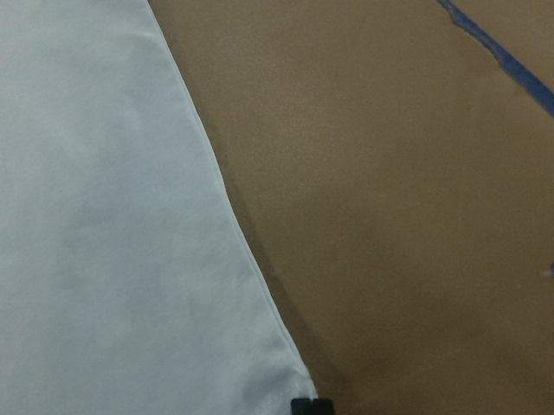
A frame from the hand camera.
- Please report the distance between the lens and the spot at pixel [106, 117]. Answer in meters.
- Relative to the camera, the spot at pixel [106, 117] sits at a depth of 0.241m.
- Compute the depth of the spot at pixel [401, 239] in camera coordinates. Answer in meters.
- From the viewpoint of this photo, the spot at pixel [401, 239] is 0.184m away.
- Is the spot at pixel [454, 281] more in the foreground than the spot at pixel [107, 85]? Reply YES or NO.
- YES
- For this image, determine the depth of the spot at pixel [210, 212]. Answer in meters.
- The range from the camera to the spot at pixel [210, 212] is 0.202m.
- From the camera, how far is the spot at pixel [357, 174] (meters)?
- Seen from the camera, the spot at pixel [357, 174] lies at a depth of 0.201m.
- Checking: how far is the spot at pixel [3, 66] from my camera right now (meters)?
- Seen from the camera, the spot at pixel [3, 66] lies at a depth of 0.275m.
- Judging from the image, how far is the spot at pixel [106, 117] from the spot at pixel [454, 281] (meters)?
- Straight-line distance, the spot at pixel [106, 117] to the spot at pixel [454, 281]: 0.210m.
